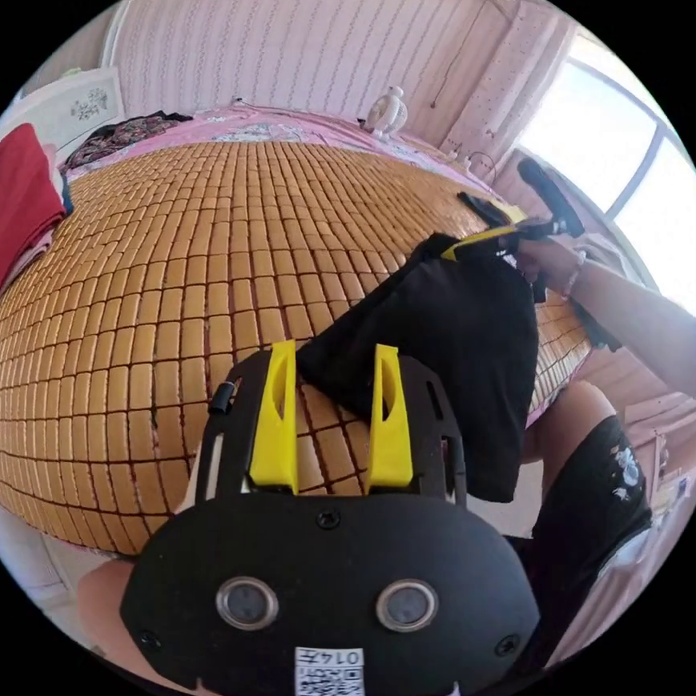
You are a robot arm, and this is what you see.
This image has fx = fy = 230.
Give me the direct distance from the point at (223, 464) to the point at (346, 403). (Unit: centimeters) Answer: That's roughly 15.4cm.
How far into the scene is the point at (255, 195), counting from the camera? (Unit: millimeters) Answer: Maybe 341mm.
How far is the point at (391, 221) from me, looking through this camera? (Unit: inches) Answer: About 16.5in from the camera.
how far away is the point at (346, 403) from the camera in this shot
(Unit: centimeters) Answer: About 20.8cm from the camera.
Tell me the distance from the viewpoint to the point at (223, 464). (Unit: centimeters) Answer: 6.0cm, roughly.
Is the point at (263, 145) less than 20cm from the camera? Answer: No.
